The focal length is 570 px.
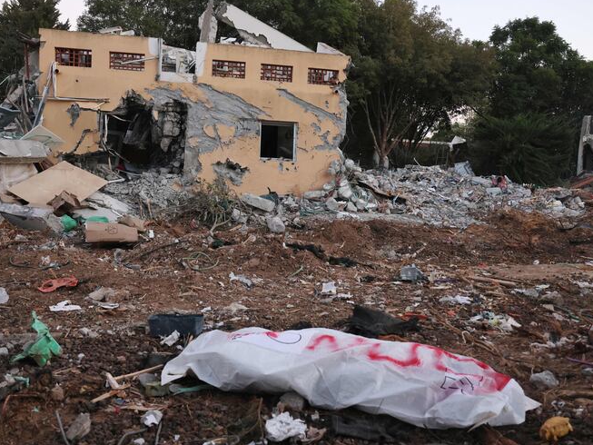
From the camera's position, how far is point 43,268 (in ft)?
24.0

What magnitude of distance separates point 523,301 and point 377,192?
27.9 feet

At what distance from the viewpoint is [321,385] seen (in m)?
3.19

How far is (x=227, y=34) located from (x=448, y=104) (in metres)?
9.10

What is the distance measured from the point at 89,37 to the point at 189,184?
400 centimetres

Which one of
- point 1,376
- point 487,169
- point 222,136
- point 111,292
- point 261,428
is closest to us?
point 261,428

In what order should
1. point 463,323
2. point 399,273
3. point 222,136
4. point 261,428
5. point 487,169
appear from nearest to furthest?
1. point 261,428
2. point 463,323
3. point 399,273
4. point 222,136
5. point 487,169

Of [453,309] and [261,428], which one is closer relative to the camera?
[261,428]

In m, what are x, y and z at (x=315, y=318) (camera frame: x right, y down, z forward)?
(0.18, 0.90, 5.37)

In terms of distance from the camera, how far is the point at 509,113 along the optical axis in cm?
2487

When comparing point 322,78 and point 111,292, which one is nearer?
point 111,292

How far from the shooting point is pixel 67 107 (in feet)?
43.1

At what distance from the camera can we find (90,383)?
361 centimetres

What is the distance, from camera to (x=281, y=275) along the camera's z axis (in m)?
7.66

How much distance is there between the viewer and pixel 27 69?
1376 centimetres

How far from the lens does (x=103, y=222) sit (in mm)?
9792

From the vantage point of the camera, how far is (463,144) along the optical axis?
24275 mm

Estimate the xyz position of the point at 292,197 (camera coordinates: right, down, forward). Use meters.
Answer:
(-0.09, -0.62, 14.16)

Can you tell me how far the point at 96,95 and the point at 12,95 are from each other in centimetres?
251

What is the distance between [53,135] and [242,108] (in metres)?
4.35

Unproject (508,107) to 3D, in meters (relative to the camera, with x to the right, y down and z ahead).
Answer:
(9.19, -4.99, 24.77)

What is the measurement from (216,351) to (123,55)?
37.6 ft

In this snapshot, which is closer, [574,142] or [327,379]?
[327,379]
